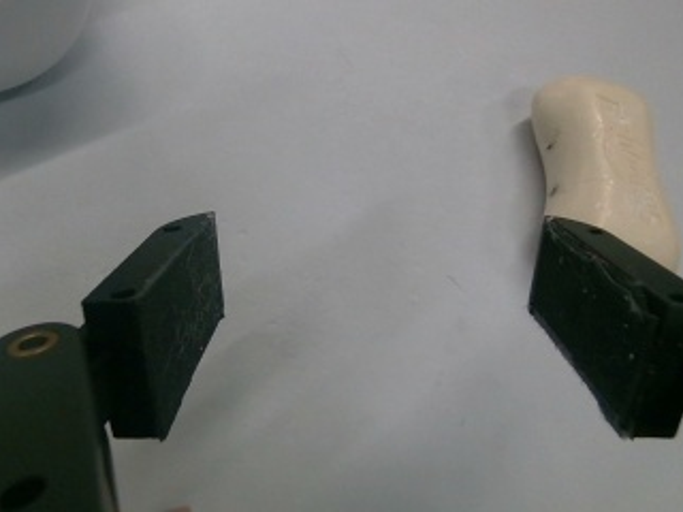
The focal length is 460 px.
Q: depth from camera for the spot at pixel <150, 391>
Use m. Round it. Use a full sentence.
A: The distance between the lens and the spot at pixel <150, 391> is 0.07 m.
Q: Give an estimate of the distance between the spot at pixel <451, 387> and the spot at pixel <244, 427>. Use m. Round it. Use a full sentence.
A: The distance separating the spot at pixel <451, 387> and the spot at pixel <244, 427> is roughly 0.07 m.
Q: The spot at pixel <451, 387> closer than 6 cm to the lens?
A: no
